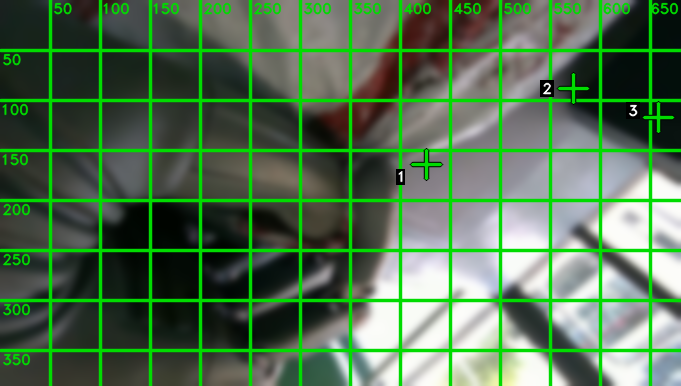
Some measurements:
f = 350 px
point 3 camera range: 196mm.
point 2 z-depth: 222mm.
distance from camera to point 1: 205mm.
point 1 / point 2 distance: 113mm.
